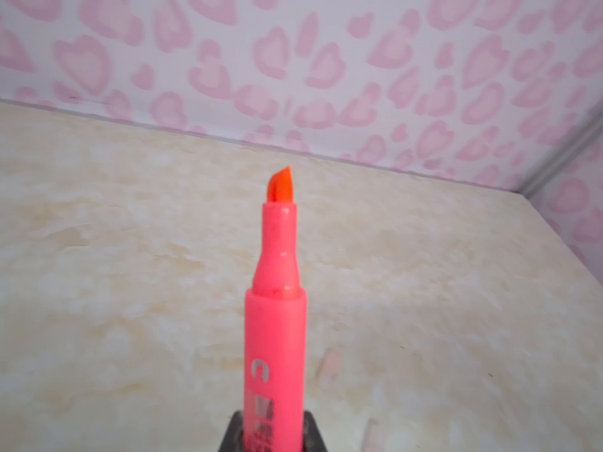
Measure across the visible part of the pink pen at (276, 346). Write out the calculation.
Physical span ~ 1.4 cm
Edges: (245, 346), (305, 347)
Span in pixels = sqrt((305 - 245)**2 + (347 - 346)**2) = 60 px
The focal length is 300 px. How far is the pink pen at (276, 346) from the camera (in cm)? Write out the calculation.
Depth = focal length * physical span / span in pixels = 300 * 1.4 / 60 = 7.0 cm
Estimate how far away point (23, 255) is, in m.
0.295
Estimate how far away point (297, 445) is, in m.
0.071
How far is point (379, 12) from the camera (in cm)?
42.7
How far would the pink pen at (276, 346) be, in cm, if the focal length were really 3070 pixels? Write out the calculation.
Depth = focal length * physical span / span in pixels = 3070 * 1.4 / 60 = 71.6 cm
